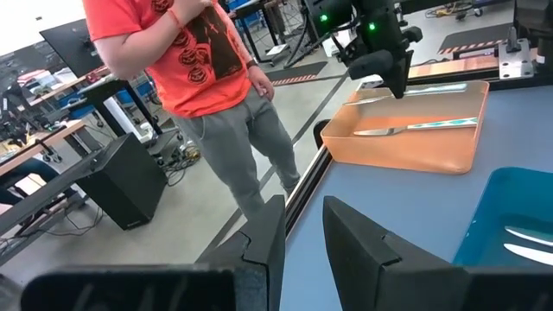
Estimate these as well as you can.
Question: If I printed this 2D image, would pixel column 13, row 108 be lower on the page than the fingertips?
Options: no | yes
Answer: no

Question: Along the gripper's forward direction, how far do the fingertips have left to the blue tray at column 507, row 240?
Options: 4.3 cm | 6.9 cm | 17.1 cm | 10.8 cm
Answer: 17.1 cm

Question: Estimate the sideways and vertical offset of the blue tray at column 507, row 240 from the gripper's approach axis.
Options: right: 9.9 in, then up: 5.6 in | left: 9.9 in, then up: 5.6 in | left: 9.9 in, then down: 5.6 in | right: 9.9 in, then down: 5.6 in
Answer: right: 9.9 in, then down: 5.6 in

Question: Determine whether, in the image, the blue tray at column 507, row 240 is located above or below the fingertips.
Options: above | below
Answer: below

